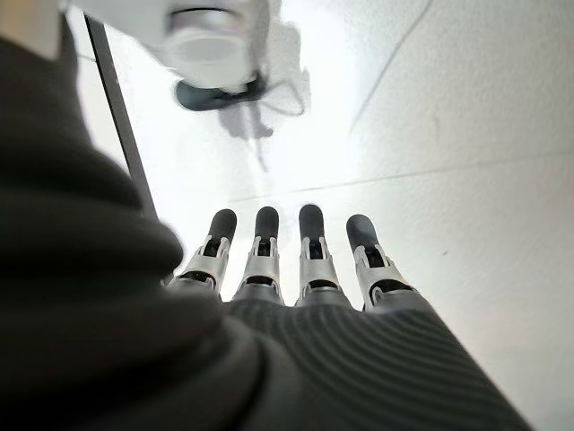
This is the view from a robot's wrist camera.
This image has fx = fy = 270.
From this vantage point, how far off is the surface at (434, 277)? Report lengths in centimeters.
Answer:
60.2 centimeters
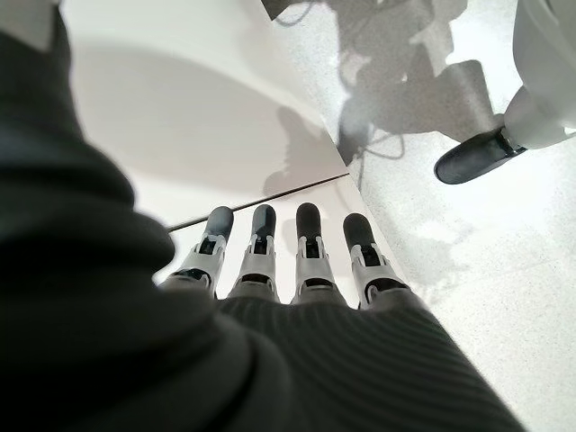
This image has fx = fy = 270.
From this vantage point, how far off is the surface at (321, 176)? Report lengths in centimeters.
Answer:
41.1 centimeters
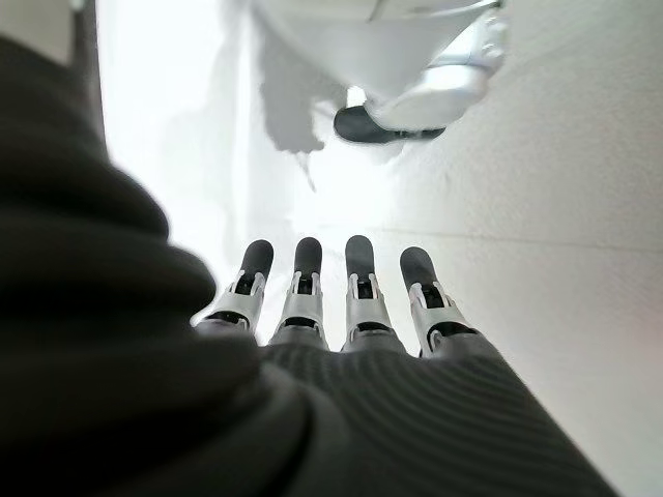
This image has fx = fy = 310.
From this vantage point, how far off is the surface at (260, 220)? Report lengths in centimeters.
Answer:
58.0 centimeters
